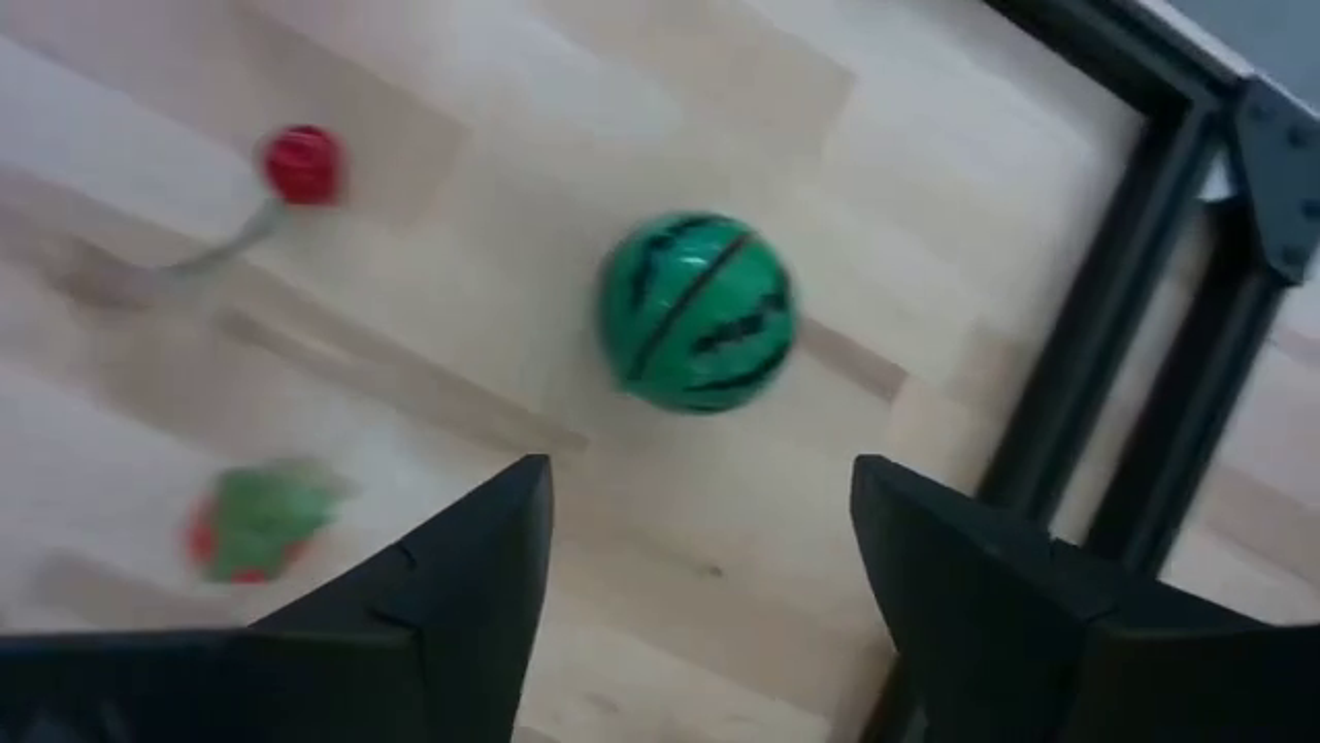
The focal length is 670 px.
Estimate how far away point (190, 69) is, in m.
0.206
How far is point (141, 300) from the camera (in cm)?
20.6
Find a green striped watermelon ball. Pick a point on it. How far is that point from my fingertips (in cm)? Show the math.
Where the fingertips would meet: pixel (723, 482), depth ≈ 10.9 cm
Green striped watermelon ball: pixel (698, 310), depth ≈ 18.2 cm
Ahead = object depth - fingertip depth = 18.2 - 10.9 = 7.3 cm
Right of the fingertips ≈ 0.0 cm
Down from the fingertips ≈ -3.4 cm
Straight-line distance = √(ahead² + right² + down²) = √(7.3² + 0.0² + (-3.4)²) = 8.1 cm
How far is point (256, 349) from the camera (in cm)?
21.2
